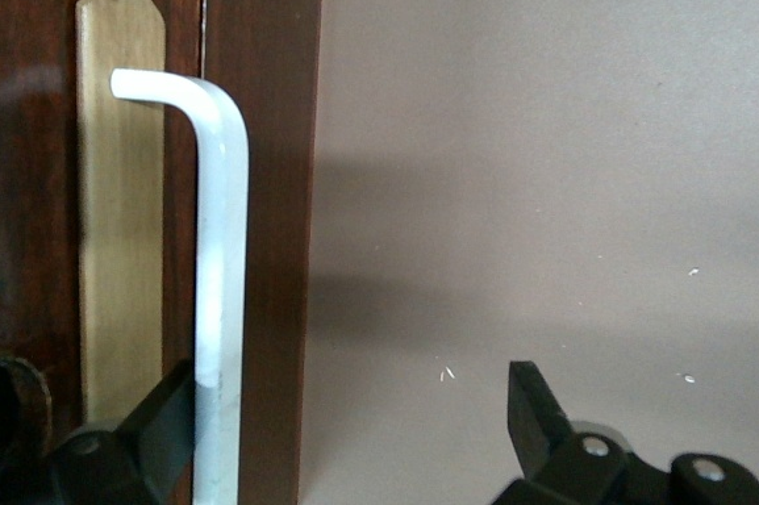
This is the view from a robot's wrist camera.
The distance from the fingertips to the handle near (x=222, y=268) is 6 centimeters.
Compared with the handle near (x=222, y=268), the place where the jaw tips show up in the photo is lower.
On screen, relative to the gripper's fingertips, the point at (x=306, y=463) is lower.
